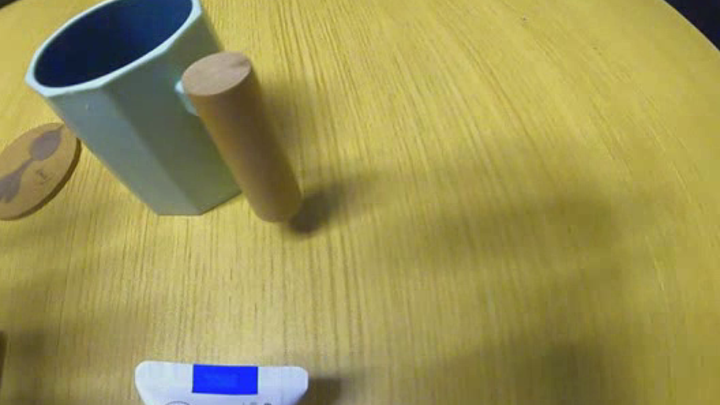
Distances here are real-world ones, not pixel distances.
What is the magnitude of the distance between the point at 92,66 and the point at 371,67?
153mm

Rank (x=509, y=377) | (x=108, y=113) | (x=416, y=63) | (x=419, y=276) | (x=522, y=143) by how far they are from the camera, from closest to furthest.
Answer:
1. (x=108, y=113)
2. (x=509, y=377)
3. (x=419, y=276)
4. (x=522, y=143)
5. (x=416, y=63)

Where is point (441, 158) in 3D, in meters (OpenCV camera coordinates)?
(0.040, -0.024, 0.211)

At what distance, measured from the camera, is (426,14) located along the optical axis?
0.28 metres

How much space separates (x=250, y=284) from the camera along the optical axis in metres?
0.18

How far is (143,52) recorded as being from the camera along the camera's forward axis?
178 millimetres

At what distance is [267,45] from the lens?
269 mm

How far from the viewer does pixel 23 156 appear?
228 millimetres

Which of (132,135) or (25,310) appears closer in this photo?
(132,135)

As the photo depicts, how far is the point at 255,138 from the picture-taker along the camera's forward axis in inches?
4.99

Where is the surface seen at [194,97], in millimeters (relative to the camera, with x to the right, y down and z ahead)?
(-43, -34, 111)

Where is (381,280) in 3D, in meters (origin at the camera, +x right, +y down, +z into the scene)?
(0.009, 0.035, 0.176)

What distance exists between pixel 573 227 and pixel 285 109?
0.528ft

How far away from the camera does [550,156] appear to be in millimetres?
213

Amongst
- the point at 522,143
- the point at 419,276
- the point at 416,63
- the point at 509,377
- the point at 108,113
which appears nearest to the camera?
the point at 108,113

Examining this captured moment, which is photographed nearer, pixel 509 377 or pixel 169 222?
pixel 509 377

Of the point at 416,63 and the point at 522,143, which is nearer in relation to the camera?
the point at 522,143

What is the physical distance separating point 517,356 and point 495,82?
168 millimetres

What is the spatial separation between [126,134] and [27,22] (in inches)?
16.21

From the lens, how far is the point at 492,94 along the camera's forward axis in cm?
23.6

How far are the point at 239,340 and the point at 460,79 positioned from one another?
0.20 meters

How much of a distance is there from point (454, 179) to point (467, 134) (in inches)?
1.31

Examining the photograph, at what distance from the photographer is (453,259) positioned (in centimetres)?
18.1
